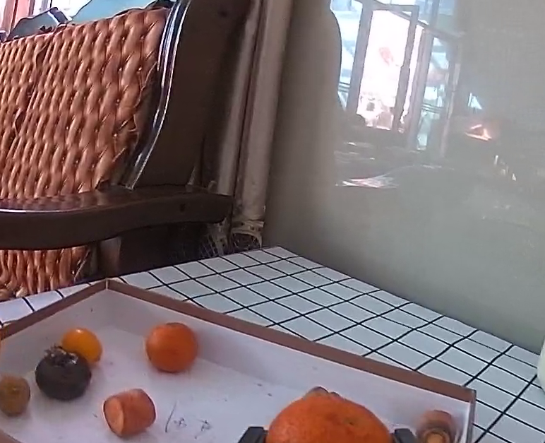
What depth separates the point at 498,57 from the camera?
593 mm

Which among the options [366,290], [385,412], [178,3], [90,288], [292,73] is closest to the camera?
[385,412]

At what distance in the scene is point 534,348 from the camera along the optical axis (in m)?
0.570

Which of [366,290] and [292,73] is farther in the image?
[292,73]

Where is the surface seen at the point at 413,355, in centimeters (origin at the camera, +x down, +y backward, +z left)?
(13.2, -50.4, -14.1)

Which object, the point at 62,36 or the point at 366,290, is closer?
the point at 366,290

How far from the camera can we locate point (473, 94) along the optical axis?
0.621 meters

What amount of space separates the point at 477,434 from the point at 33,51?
47.19 inches

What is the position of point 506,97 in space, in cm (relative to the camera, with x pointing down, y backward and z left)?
(-16.0, -59.0, -27.7)

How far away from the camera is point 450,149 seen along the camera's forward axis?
2.128 feet

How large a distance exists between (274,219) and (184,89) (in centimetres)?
25.7

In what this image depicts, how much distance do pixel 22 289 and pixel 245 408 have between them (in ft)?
2.281

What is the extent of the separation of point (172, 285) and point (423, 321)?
0.295m

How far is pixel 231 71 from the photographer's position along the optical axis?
81.2cm

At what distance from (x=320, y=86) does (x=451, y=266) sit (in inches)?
13.20

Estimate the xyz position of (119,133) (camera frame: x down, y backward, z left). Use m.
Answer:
(-0.136, -0.765, 0.228)

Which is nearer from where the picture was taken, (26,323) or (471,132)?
(26,323)

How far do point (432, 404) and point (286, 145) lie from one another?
1.802ft

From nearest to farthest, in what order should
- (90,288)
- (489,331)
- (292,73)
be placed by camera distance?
1. (90,288)
2. (489,331)
3. (292,73)

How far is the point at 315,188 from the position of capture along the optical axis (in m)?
0.802

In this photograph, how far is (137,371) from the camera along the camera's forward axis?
0.406 m

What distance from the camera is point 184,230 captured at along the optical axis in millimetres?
798

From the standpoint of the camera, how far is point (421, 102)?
674mm
